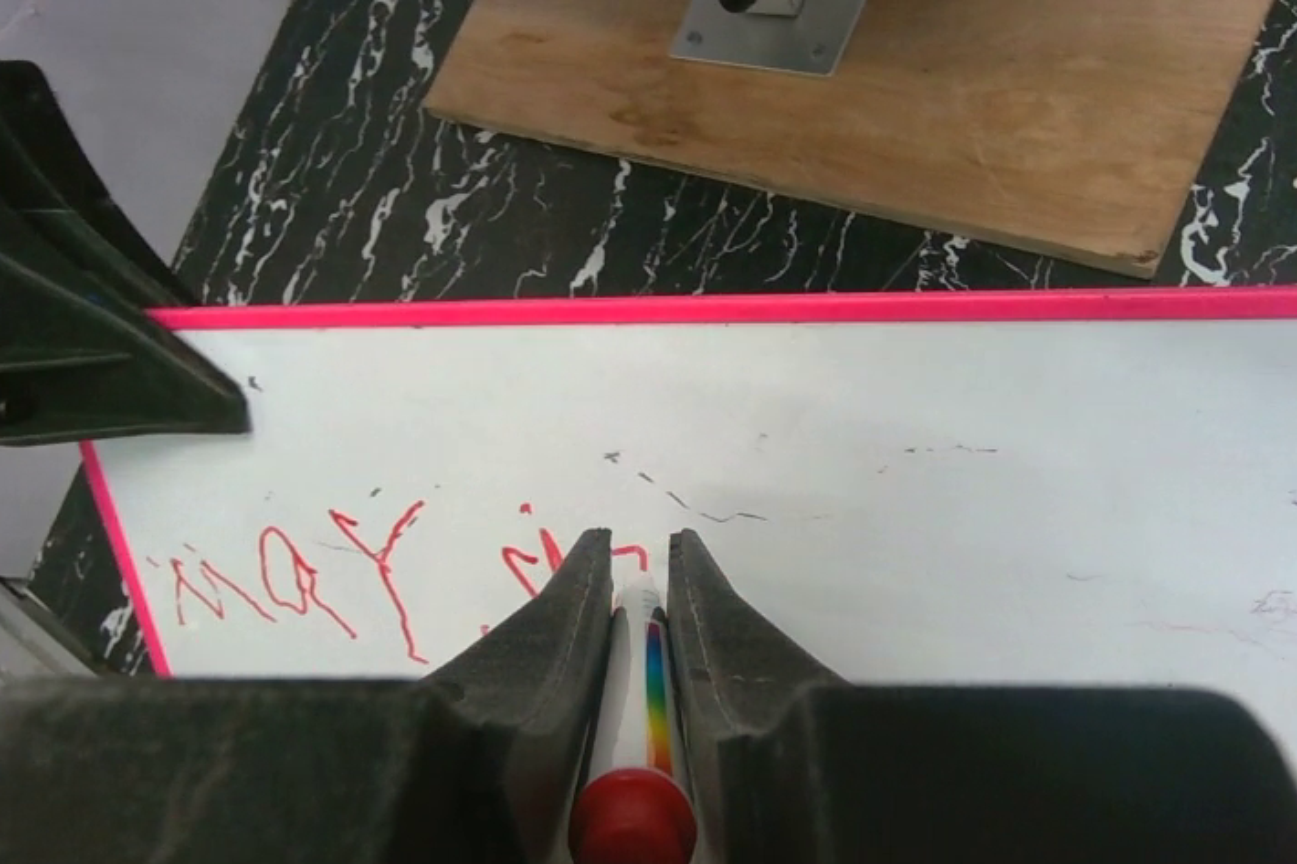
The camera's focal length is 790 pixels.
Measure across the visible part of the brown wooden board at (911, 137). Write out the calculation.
Real size ~ 34.5 cm
Opposite edges: (534, 137), (1210, 137)
Size in pixels = 1210 - 534 = 676 px
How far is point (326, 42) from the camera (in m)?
0.605
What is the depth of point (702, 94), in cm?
43.0
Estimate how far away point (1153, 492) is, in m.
0.169
